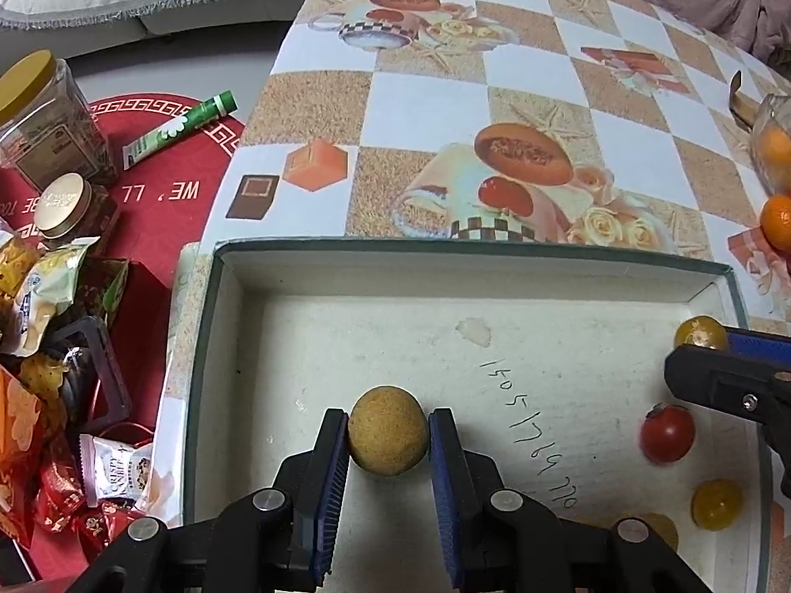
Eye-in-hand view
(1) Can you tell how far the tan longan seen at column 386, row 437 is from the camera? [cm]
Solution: 10.6 centimeters
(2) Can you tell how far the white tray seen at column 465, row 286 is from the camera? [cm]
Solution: 15.1 centimeters
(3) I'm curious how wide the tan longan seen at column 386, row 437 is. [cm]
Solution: 2.2 centimeters
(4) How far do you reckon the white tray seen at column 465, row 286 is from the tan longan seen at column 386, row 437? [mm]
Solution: 69 millimeters
